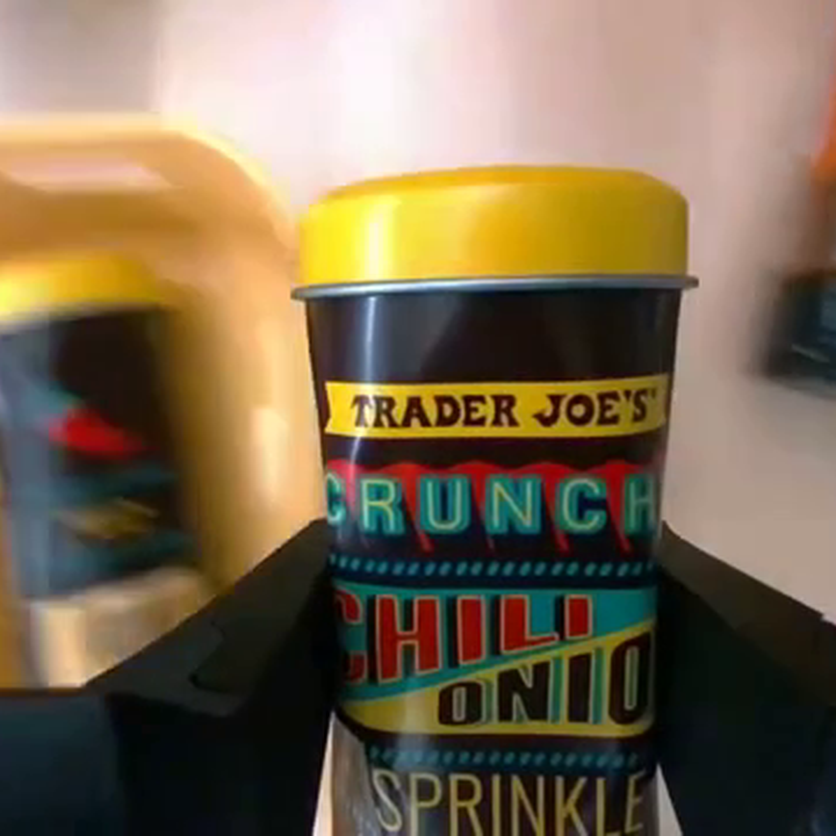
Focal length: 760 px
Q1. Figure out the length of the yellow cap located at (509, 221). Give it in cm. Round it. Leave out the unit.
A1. 4

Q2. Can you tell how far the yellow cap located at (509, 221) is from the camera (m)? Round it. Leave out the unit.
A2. 0.07

